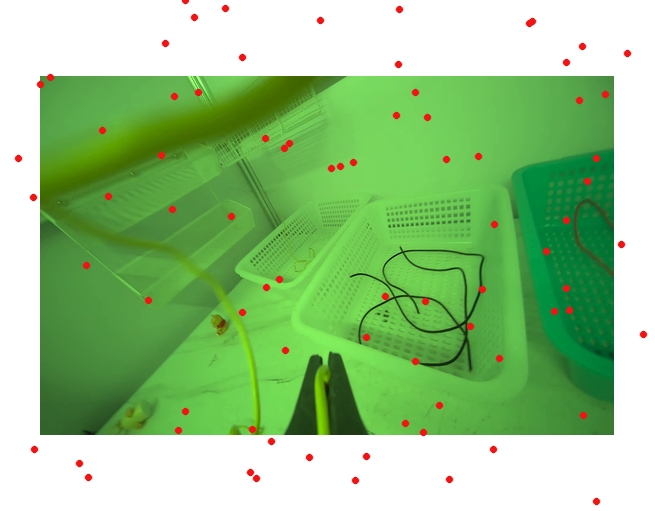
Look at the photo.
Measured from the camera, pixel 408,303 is 357 mm away.
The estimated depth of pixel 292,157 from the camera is 637 mm.
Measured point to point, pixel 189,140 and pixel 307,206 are 630 mm apart.
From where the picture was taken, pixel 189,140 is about 70 mm away.
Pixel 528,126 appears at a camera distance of 347 mm.
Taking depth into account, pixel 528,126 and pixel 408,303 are 353 mm apart.
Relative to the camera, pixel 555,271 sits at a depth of 301 mm.
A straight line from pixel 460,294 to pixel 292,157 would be 561 mm long.
